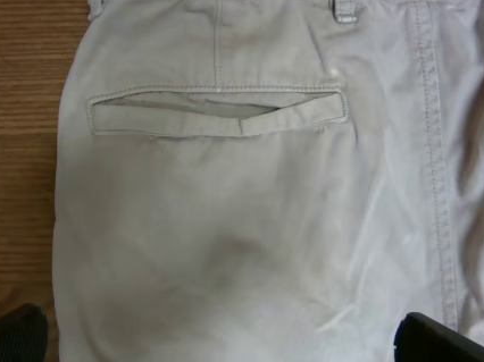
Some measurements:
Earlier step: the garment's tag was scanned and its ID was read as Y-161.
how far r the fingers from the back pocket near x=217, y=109 15.6 cm.
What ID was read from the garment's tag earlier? Y-161
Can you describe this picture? A pair of light grey or beige trousers or shorts with a gaping welt pocket lies on a brown wood-grain surface, with dark gripper tips at the bottom corners.
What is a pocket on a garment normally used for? It is used for carrying small items such as a wallet or keys.
